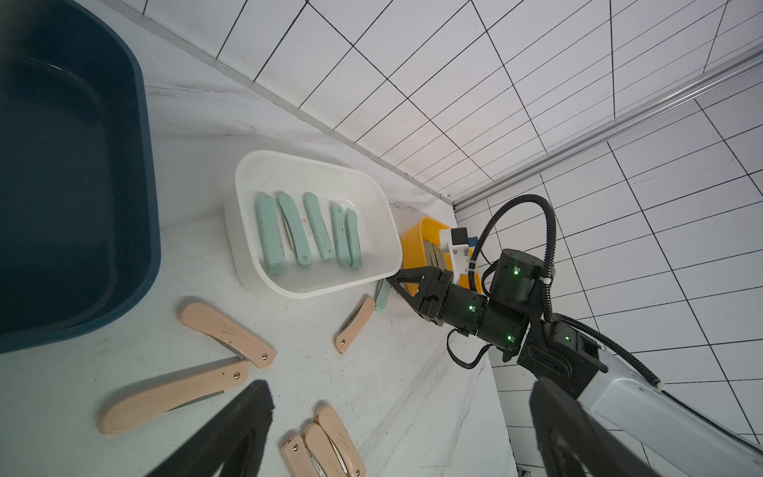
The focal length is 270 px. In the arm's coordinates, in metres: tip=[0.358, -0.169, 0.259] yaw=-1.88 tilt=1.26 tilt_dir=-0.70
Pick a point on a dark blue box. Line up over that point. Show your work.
Dark blue box: pixel (140, 165)
Where the gripper would land: (170, 418)
Error right in the picture ~ -0.101 m
Error up in the picture ~ 0.155 m
Picture right, in the arm's axes = (cos(yaw), sin(yaw)) = (cos(-1.88), sin(-1.88)) = (-0.304, -0.953)
Picture up, in the arm's axes = (-sin(yaw), cos(yaw)) = (0.953, -0.304)
Move = error right * picture right + error up * picture up = -0.101 * (-0.304, -0.953) + 0.155 * (0.953, -0.304) = (0.178, 0.049) m
New position = tip + move = (0.358, -0.169) + (0.178, 0.049) = (0.536, -0.120) m
Distance to move = sqrt(0.178**2 + 0.049**2) = 0.185 m
Already lined up (within 0.02 m)? 0.185 >= 0.02, so no
